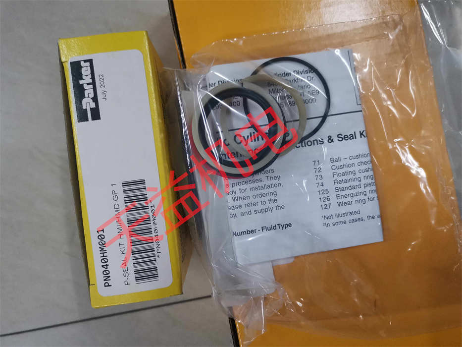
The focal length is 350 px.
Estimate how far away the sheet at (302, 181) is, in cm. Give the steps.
Edge pixels: (277, 57), (307, 254)
Physical size ≈ 9.5 cm
Size in the image = √((307 − 277)² + (254 − 57)²) = 199 px
Depth = focal length × physical size ÷ size in the image = 350 × 9.5 ÷ 199 = 16.7 cm
